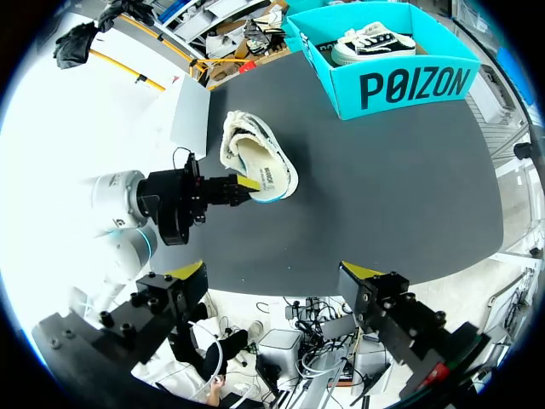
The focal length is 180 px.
1. Give me the range from the camera to the spot at <364, 246>. Reply in plain English.
Approximately 29.9 cm.
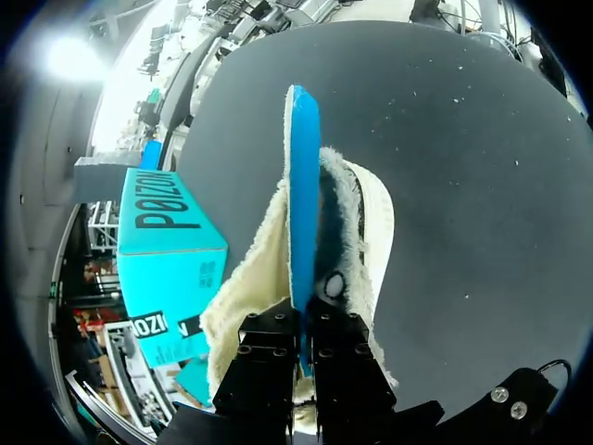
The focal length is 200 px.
2. Give me the range from the camera to the spot at <268, 283>. Reply in plain English.
Approximately 12.1 cm.
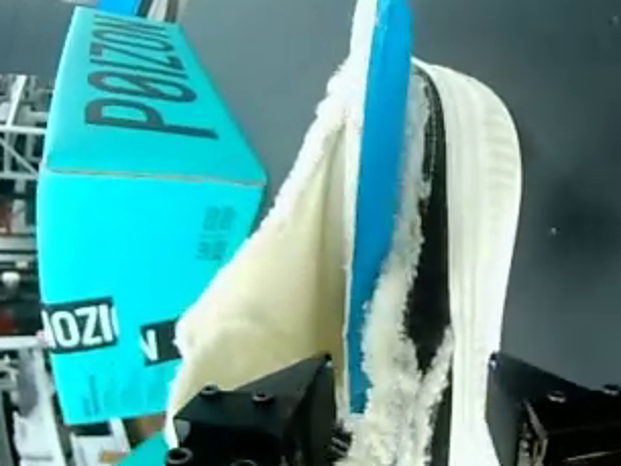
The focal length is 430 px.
3. Give me the range from the camera to the spot at <84, 377>. Reply in plain English.
Approximately 31.8 cm.
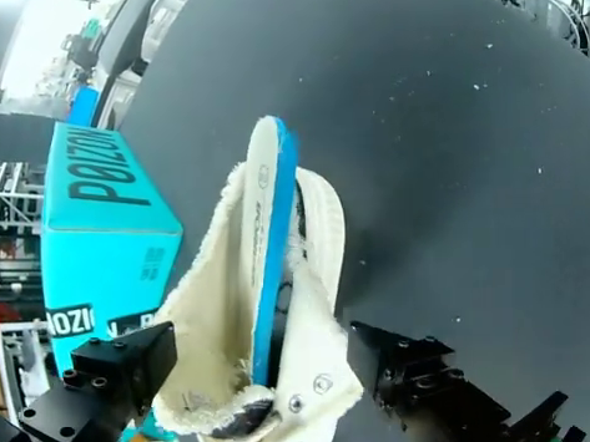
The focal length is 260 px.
4. Give me the range from the camera to the spot at <126, 376>. Reply in plain English.
Approximately 5.5 cm.
